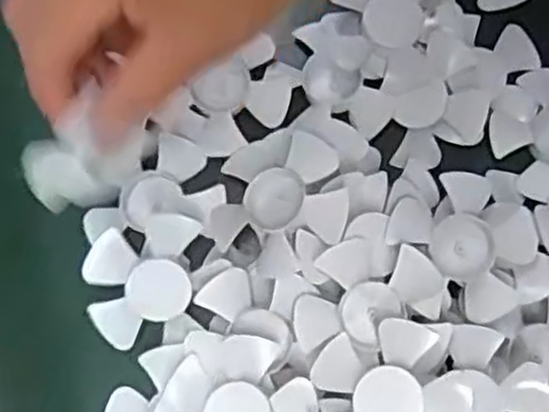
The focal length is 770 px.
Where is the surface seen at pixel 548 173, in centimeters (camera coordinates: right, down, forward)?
(14.3, -1.7, 39.2)

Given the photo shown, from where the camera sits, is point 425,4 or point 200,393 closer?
point 200,393

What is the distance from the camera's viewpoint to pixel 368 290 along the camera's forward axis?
361mm

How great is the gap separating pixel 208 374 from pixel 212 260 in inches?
2.18

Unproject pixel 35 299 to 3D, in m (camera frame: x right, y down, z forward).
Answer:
(-0.121, 0.048, 0.404)

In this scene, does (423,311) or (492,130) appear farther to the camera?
(492,130)

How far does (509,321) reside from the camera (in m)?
0.374

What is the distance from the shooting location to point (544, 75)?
1.323 feet

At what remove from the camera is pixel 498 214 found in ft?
1.264

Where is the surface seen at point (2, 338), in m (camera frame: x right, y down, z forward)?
(-0.136, 0.066, 0.399)

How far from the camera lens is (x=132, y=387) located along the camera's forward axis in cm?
39.6

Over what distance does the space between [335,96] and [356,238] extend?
8.2 cm

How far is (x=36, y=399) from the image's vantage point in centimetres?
39.4

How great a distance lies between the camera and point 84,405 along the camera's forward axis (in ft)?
1.295

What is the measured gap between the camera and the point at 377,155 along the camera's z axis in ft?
1.336

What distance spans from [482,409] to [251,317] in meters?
0.117

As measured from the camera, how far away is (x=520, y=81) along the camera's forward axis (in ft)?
1.320

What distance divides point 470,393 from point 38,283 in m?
0.222

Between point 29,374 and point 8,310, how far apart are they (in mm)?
34

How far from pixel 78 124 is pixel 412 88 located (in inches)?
6.77

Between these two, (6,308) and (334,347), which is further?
(6,308)
